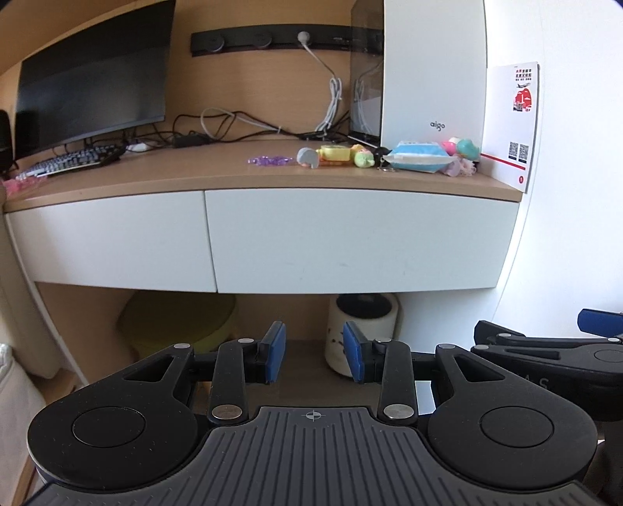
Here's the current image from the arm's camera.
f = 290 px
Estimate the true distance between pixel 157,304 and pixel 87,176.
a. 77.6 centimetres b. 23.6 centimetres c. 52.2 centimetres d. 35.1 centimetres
c
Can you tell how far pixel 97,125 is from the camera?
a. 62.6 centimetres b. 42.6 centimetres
a
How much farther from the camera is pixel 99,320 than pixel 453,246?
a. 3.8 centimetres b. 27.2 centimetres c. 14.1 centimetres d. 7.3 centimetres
b
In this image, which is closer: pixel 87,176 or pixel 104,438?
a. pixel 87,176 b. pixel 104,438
b
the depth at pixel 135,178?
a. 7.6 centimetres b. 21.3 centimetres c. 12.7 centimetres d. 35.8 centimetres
d
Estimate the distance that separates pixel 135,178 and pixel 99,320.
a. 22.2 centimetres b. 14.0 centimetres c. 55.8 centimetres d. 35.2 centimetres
c
